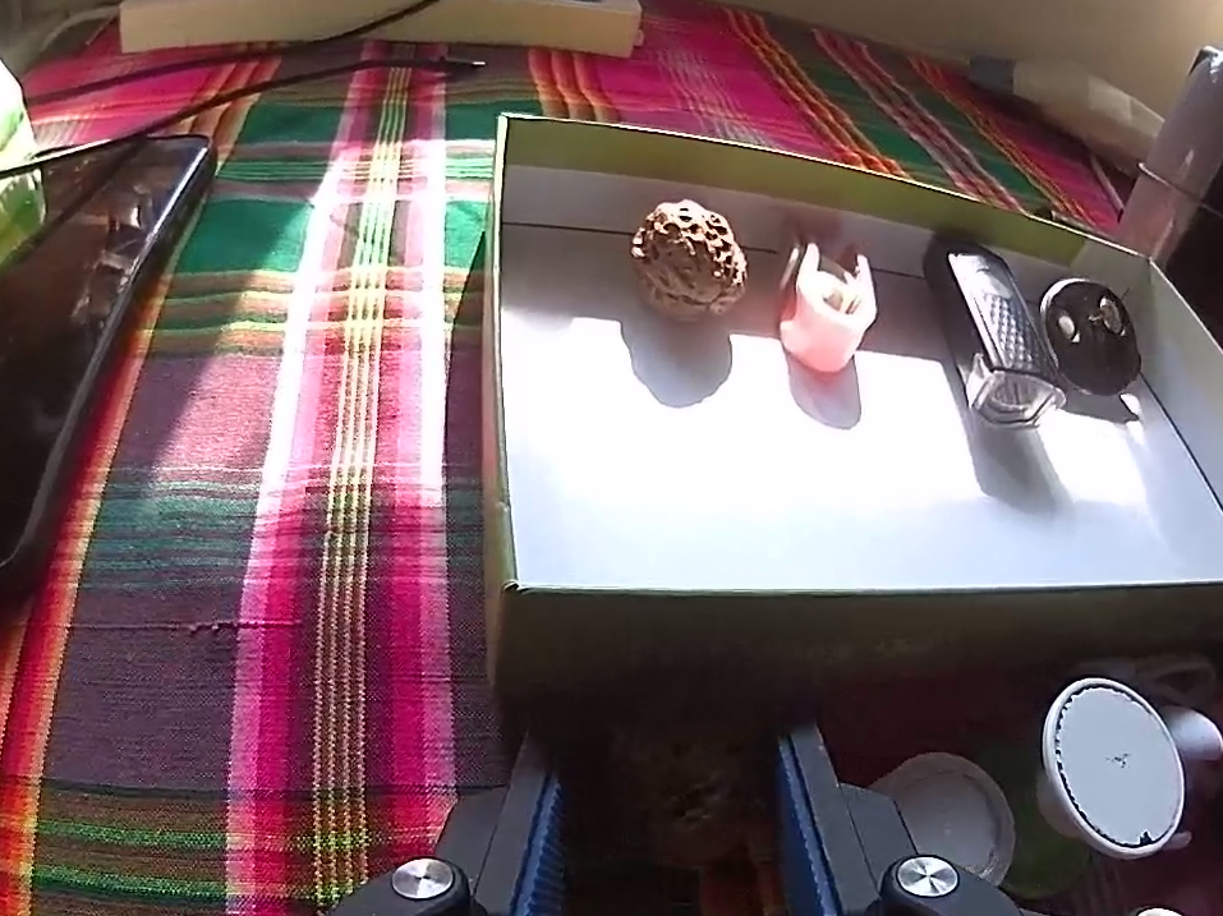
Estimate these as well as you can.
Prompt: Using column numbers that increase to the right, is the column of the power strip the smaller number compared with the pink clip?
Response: yes

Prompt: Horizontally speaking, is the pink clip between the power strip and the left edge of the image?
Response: no

